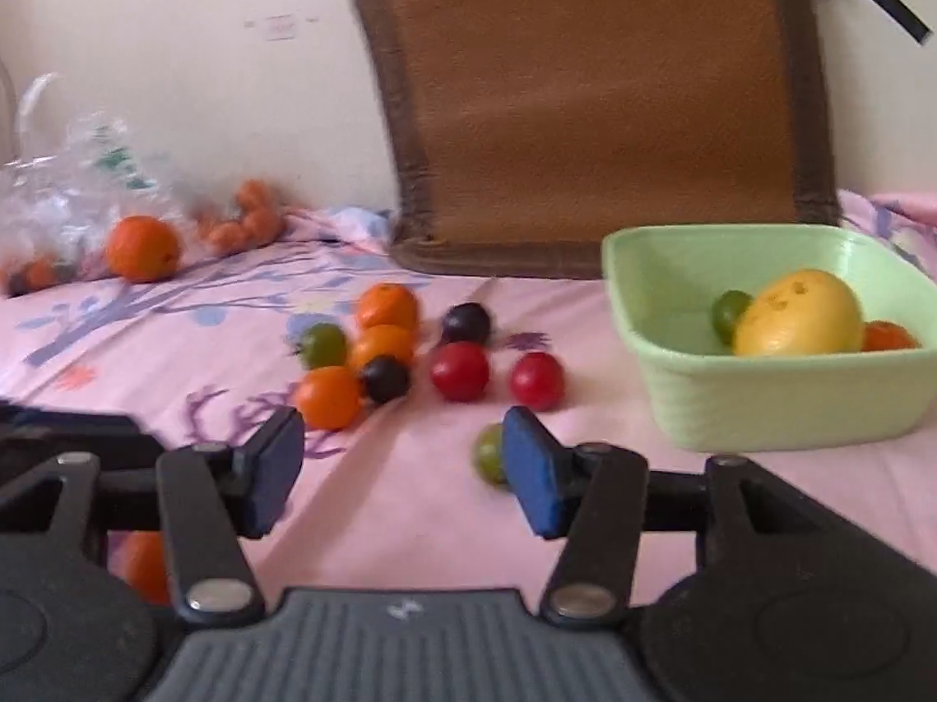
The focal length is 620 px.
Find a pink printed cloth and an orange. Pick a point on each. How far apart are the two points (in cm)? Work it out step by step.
Pink printed cloth: pixel (192, 354), depth ~ 38.3 cm
Orange: pixel (330, 394), depth ~ 28.3 cm
Gap in the image plane ~ 10.2 cm
Depth gap = 38.3 - 28.3 = 10.0 cm
Distance = sqrt(gap in the image plane**2 + depth gap**2) = sqrt(10.2**2 + 10.0**2) = 14.3 cm
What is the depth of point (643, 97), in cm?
45.3
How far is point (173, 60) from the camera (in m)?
0.651
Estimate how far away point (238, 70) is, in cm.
62.3
